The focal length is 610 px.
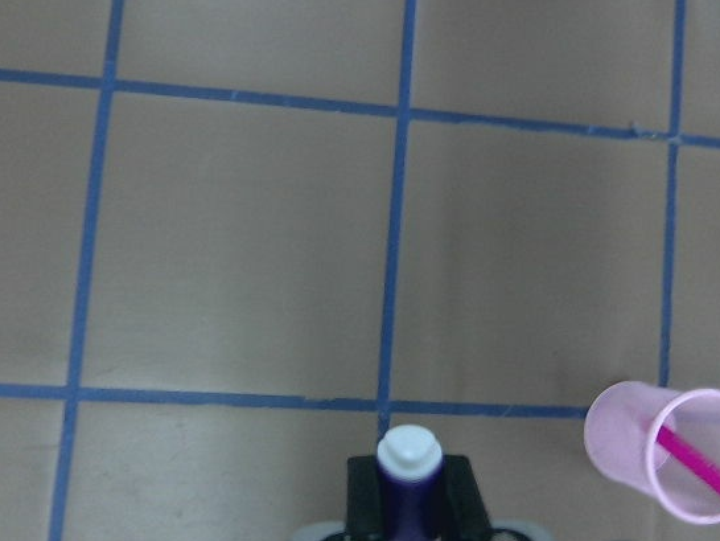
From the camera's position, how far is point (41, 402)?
1.464 feet

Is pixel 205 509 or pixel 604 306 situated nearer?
pixel 205 509

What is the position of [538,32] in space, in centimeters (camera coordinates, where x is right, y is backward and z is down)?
(16.3, -56.0, -21.7)

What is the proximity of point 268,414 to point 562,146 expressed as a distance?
0.35m

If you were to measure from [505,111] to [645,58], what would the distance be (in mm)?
141

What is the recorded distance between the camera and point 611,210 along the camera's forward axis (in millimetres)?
557

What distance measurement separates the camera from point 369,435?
488 millimetres

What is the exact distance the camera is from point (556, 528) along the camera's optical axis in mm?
504

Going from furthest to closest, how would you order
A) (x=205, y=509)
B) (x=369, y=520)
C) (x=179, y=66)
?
(x=179, y=66)
(x=205, y=509)
(x=369, y=520)

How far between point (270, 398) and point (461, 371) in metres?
0.16

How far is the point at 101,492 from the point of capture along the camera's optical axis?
44.6 centimetres

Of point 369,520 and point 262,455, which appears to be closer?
point 369,520

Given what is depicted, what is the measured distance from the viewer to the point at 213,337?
1.559 ft

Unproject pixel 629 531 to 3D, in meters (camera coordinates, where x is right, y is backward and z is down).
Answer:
(0.229, -0.519, 0.222)

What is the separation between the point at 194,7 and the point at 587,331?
1.421ft

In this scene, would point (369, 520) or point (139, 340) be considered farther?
point (139, 340)

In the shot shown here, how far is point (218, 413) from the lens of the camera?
46.9 cm

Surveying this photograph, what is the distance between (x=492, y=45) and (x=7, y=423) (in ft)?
1.65

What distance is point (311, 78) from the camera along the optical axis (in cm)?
51.8

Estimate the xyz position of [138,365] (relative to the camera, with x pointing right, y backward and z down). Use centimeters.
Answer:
(-16.8, -46.2, 7.2)

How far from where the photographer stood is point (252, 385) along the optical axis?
18.76 inches

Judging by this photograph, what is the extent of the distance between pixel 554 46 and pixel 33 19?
440 mm

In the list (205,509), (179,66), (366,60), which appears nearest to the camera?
(205,509)
